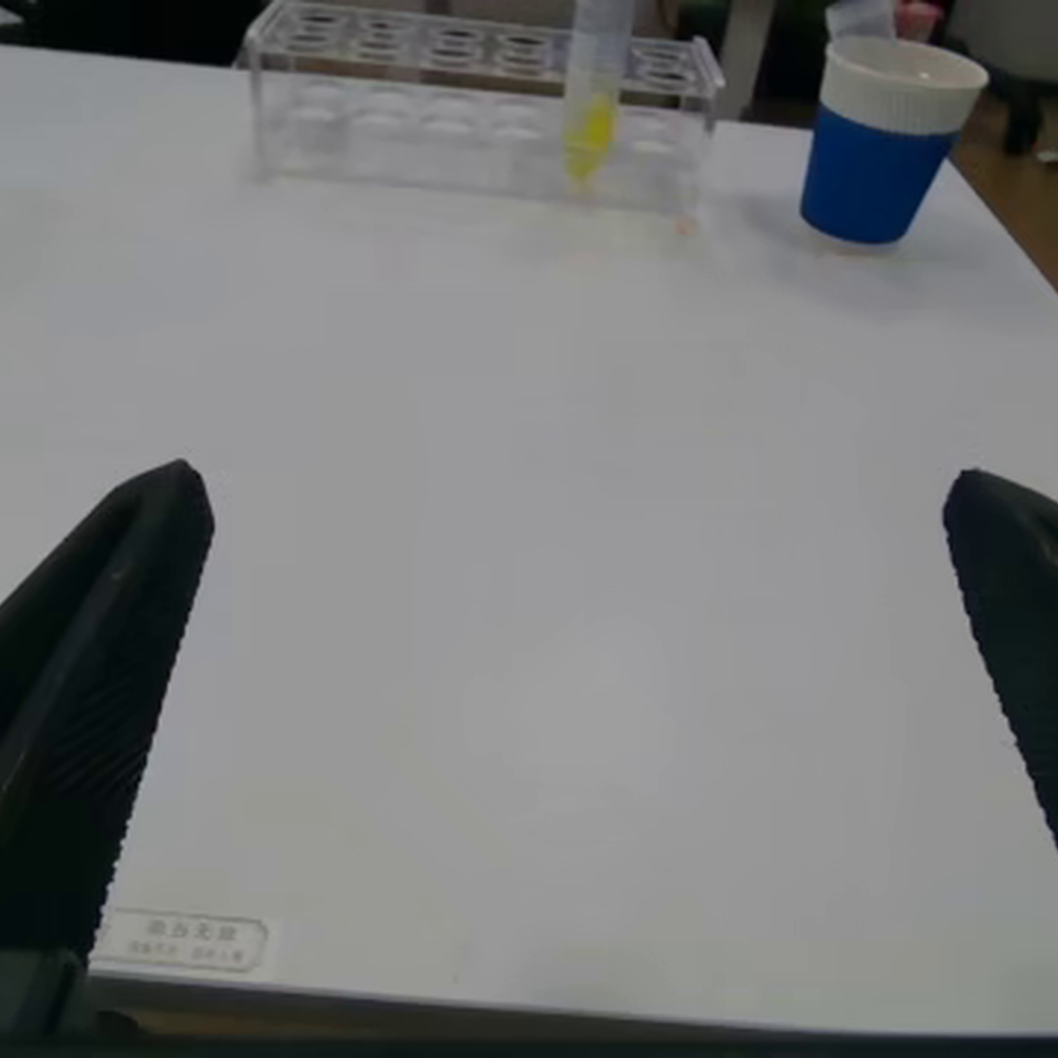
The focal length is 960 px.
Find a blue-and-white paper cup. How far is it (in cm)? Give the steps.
Pixel: (903, 86)
Endpoints: (819, 129), (949, 155)
Size in the image = √((949 - 819)² + (155 - 129)²) = 133 px
Real size ≈ 6.5 cm
Depth = focal length × real size / size in the image = 960 × 6.5 / 133 = 46.9 cm
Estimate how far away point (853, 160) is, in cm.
47.8
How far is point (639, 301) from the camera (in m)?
0.453
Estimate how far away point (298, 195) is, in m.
0.503
